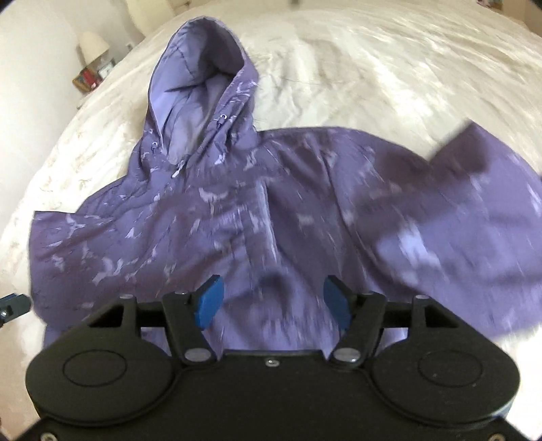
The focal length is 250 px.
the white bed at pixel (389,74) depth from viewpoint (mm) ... 287
